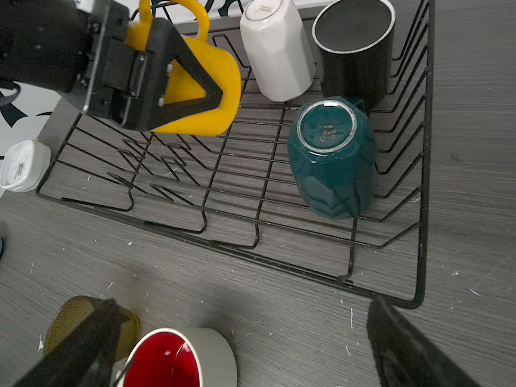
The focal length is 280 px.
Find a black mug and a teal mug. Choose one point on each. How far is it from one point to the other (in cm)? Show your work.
Black mug: at (353, 26), depth ~ 28.5 cm
Teal mug: at (331, 138), depth ~ 22.2 cm
Difference in the image plane ~ 11.8 cm
Depth difference = 28.5 - 22.2 = 6.3 cm
Distance = sqrt(difference in the image plane**2 + depth difference**2) = sqrt(11.8**2 + 6.3**2) = 13.4 cm
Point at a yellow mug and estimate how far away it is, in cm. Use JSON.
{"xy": [209, 123], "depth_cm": 24.9}
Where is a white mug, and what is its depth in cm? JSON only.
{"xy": [273, 32], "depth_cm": 31.6}
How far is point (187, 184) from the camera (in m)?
0.427
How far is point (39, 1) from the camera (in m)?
0.161
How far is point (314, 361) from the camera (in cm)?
27.5
